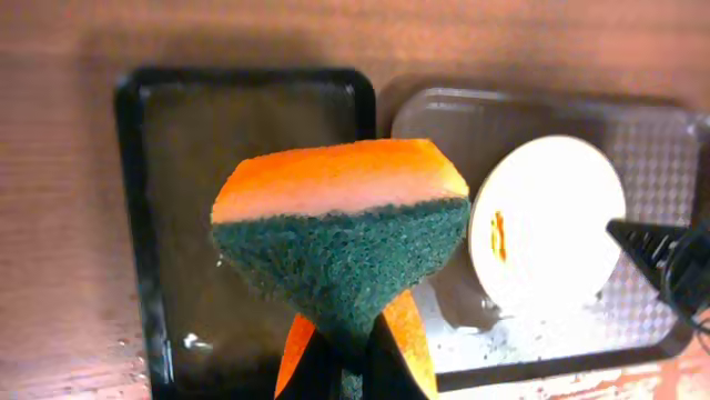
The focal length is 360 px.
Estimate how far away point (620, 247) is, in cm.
37.8
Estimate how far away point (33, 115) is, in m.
0.264
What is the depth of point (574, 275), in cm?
39.9
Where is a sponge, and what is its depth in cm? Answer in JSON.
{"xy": [341, 217], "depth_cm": 6.6}
